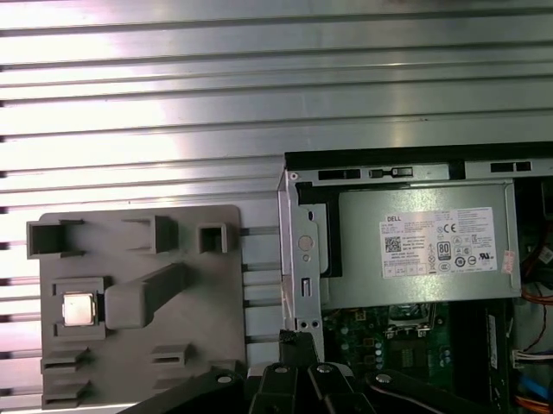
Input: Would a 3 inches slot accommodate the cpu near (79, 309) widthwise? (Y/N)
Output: Y.
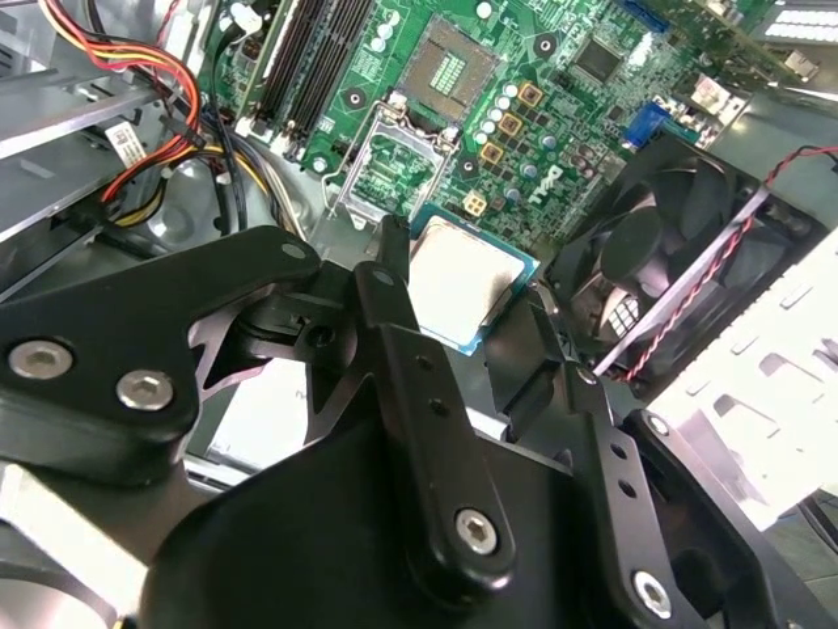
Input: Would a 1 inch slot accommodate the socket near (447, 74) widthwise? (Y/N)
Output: N.
